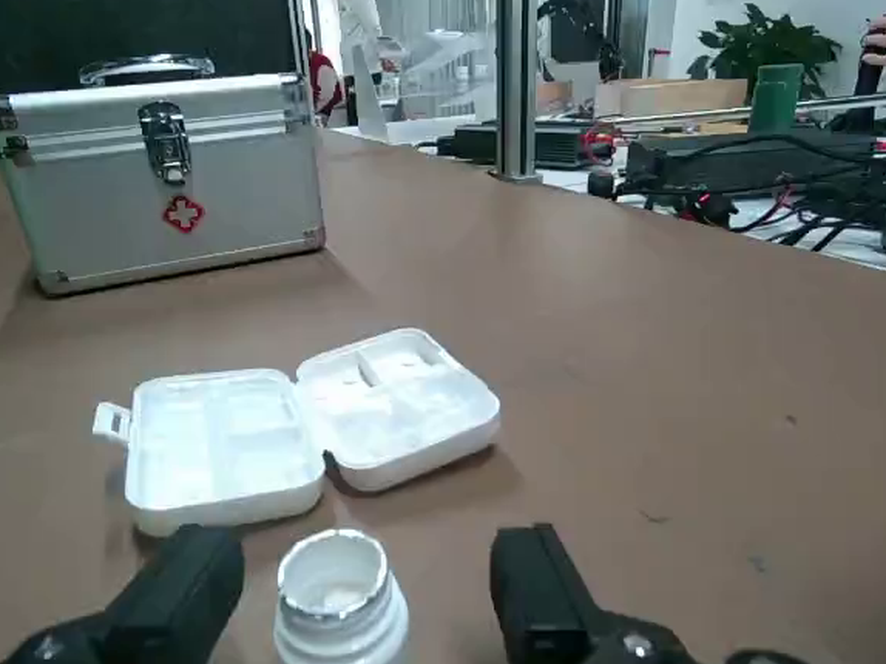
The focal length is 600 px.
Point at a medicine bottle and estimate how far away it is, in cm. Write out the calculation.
Location: (340, 636)
Edges: (273, 621), (408, 621)
Size in pixels = 408 - 273 = 135 px
Real size ≈ 3.1 cm
Distance = focal length * real size / size in pixels = 600 * 3.1 / 135 = 13.8 cm
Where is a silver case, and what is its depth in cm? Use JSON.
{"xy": [162, 166], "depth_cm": 48.3}
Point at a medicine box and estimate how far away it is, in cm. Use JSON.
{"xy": [312, 423], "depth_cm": 27.3}
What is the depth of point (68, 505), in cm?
25.2
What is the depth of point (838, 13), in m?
3.102
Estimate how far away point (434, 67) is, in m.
1.348
